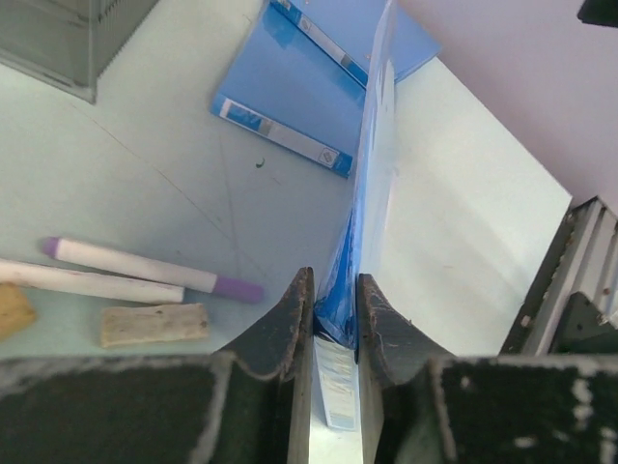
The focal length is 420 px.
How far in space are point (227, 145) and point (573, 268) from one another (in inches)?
15.69

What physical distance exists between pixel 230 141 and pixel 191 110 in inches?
1.50

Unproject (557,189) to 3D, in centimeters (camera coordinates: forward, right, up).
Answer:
(52.3, 33.1, 5.6)

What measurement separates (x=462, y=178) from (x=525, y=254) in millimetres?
107

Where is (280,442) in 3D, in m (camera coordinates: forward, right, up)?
(0.060, -0.004, -0.030)

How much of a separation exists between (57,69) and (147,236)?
0.410ft

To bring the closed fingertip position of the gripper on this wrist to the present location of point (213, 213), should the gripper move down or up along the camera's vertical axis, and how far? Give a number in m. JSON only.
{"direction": "up", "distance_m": 0.031}

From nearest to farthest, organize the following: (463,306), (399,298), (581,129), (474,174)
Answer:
(399,298), (463,306), (474,174), (581,129)

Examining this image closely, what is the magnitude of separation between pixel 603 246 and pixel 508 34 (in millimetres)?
306

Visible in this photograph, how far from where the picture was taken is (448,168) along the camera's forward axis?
0.442 metres

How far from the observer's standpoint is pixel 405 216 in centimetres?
37.7

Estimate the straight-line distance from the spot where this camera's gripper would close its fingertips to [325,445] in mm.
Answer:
150

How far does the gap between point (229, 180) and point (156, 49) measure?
13.4cm

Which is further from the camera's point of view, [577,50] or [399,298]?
[577,50]

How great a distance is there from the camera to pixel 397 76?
0.470 meters

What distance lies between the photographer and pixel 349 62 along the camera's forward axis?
0.431 metres

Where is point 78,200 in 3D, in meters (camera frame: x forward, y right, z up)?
(0.264, -0.139, 0.019)

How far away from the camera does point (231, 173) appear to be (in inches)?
12.64

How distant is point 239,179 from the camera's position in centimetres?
32.2

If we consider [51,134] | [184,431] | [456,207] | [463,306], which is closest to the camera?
[184,431]

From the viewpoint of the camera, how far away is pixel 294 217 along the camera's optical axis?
325mm

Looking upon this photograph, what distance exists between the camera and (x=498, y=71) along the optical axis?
56.2 centimetres

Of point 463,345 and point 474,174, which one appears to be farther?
point 474,174

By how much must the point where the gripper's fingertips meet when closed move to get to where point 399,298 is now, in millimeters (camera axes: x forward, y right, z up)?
(179, 61, -35)

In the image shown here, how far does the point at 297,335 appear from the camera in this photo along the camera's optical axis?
3.53 inches

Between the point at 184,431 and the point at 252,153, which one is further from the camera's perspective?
the point at 252,153

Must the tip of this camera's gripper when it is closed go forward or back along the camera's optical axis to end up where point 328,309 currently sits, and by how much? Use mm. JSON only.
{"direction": "back", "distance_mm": 34}
